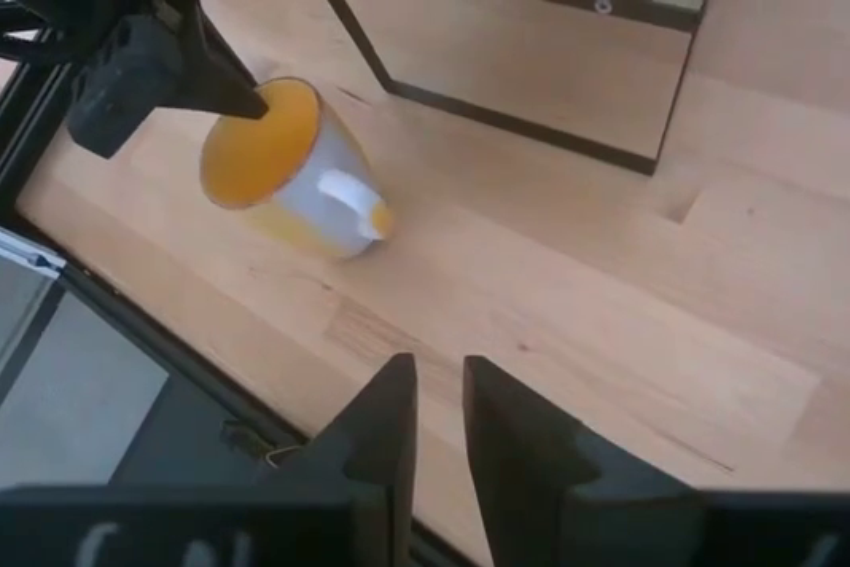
Question: What's the distance to the yellow mug at (282, 160) from the camera position, in centimetres? Tell me briefly.
Answer: 28.6 cm.

Question: How should the jaws travel relative to themselves to get to the handle at (339, 183), in centimetres? Tell me briefly.
Answer: 4.3 cm to the left, 0.6 cm up and 20.0 cm forward, relative to the hand.

Question: My fingers vs the yellow mug at (282, 160): how far apart, left to right, in centimetres? Tell me briefly.
Answer: 7.4 cm to the left, roughly.

